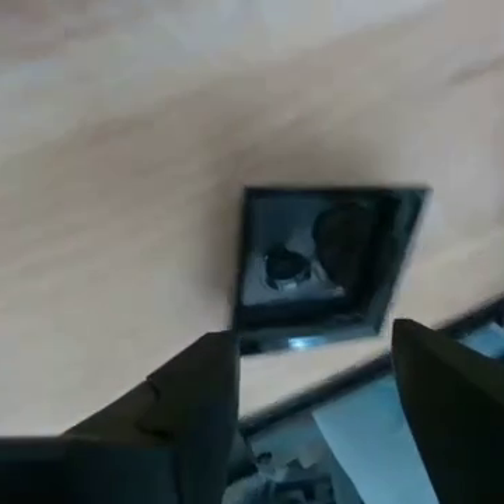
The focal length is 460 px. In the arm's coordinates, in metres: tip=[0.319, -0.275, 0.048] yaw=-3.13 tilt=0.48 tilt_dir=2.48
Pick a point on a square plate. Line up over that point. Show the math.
Square plate: pixel (329, 263)
Where the gripper would land: (251, 243)
Gap right in the picture ≈ 0.026 m
Gap up in the picture ≈ -0.013 m
Picture right, in the arm's axes = (cos(yaw), sin(yaw)) = (cos(-3.13), sin(-3.13)) = (-1.000, -0.012)
Picture up, in the arm's axes = (-sin(yaw), cos(yaw)) = (0.012, -1.000)
Move = gap right * picture right + gap up * picture up = 0.026 * (-1.000, -0.012) + (-0.013) * (0.012, -1.000) = (-0.026, 0.013) m
Target = tip + move = (0.319, -0.275) + (-0.026, 0.013) = (0.293, -0.262) m
Distance to move = sqrt((-0.026)^2 + 0.013^2) = 0.029 m
Lined up already (within 0.02 m)? 0.029 >= 0.02, so no
